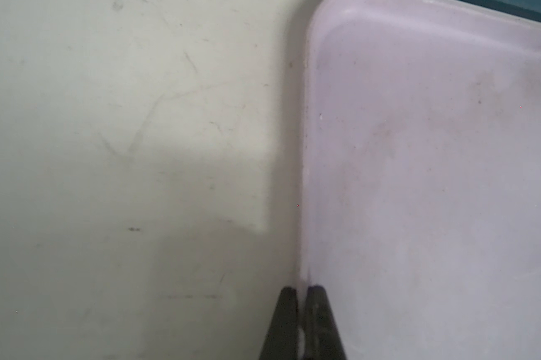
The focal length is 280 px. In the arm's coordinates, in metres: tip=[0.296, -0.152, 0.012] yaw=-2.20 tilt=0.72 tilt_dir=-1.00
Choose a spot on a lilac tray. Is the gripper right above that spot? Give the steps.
Lilac tray: pixel (465, 155)
Spot straight below the gripper: (295, 295)
Error right in the picture ≈ 0.076 m
Error up in the picture ≈ 0.048 m
Picture right, in the arm's axes = (cos(yaw), sin(yaw)) = (cos(-2.20), sin(-2.20)) = (-0.589, -0.808)
Picture up, in the arm's axes = (-sin(yaw), cos(yaw)) = (0.808, -0.589)
Move = error right · picture right + error up · picture up = 0.076 · (-0.589, -0.808) + 0.048 · (0.808, -0.589) = (-0.006, -0.090) m
New position = tip + move = (0.296, -0.152) + (-0.006, -0.090) = (0.290, -0.242) m
Length of the move = √((-0.006)² + (-0.090)²) = 0.090 m
Lined up (within 0.02 m)? 0.090 ≥ 0.02, so no
